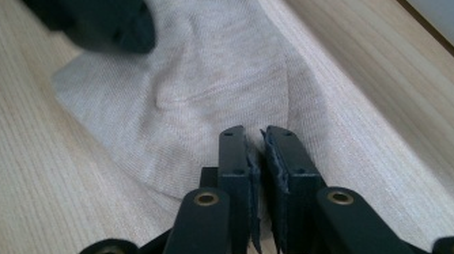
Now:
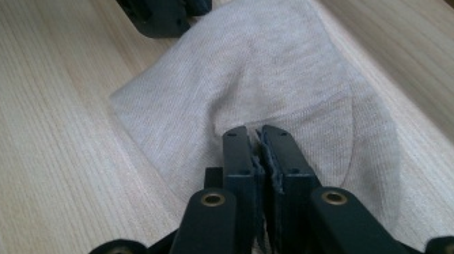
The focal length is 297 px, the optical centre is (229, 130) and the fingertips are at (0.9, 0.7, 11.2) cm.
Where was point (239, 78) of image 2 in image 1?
[182, 53]
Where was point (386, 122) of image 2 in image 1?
[317, 96]
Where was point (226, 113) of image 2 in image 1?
[169, 87]
